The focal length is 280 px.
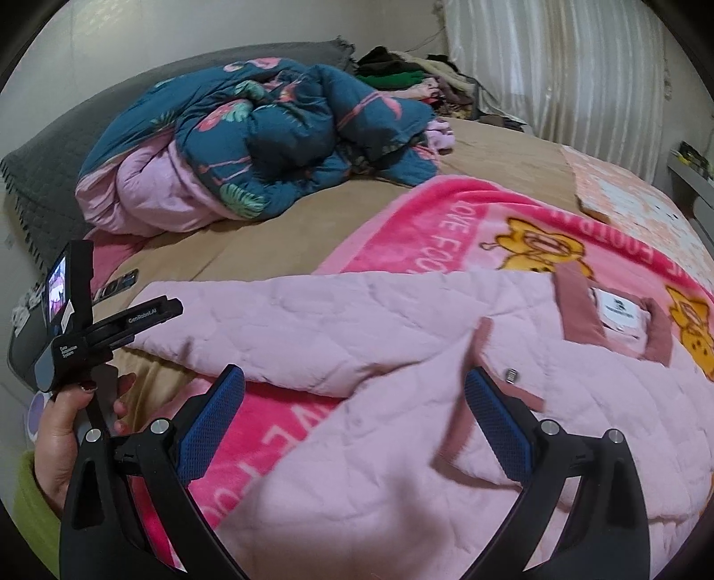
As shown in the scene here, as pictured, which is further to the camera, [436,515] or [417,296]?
[417,296]

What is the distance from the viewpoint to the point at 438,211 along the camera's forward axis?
19.15 inches

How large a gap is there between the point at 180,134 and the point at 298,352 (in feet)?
2.026

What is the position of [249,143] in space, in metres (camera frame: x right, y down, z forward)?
(-0.239, -0.337, 0.521)

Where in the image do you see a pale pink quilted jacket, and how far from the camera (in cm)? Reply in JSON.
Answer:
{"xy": [402, 446], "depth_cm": 18.8}

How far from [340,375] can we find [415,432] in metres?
0.082

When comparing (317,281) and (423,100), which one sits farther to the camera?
(423,100)

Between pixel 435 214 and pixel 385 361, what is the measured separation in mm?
340

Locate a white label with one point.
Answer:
(620, 312)

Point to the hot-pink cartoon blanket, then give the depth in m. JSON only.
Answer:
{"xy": [446, 223], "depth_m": 0.459}

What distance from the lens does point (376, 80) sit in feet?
4.792

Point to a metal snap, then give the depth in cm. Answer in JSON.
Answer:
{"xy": [511, 375], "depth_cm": 19.3}

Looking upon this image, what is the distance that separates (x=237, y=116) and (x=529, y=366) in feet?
2.311

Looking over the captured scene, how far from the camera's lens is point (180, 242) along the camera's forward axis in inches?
22.63

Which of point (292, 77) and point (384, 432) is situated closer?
point (384, 432)

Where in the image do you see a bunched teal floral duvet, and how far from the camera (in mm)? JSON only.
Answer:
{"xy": [277, 134], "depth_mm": 529}

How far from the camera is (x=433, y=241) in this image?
1.411ft

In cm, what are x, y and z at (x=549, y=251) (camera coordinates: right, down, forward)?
(33.4, -7.1, 38.2)

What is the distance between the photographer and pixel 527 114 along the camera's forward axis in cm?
163.8

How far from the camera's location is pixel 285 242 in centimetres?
50.2

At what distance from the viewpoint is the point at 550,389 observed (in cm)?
17.4

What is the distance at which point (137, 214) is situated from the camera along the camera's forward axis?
502 millimetres
